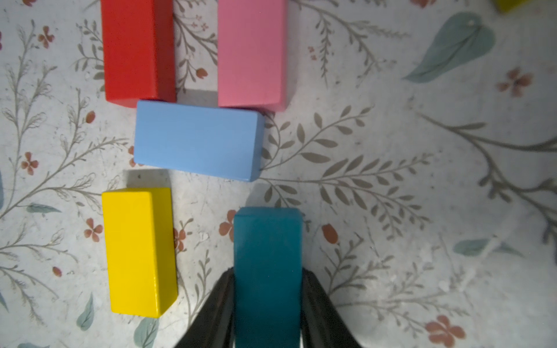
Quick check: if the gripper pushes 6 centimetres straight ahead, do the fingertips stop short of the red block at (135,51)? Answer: No
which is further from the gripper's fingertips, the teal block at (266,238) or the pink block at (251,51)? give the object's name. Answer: The pink block
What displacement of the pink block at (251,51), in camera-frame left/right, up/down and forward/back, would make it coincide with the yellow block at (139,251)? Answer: Left 5.8 centimetres / down 8.4 centimetres / forward 1.6 centimetres
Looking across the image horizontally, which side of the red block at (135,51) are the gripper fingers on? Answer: Right
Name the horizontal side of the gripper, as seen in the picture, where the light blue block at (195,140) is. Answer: Left
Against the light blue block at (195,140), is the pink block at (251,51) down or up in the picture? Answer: Up
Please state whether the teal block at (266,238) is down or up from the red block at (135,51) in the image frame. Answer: Down
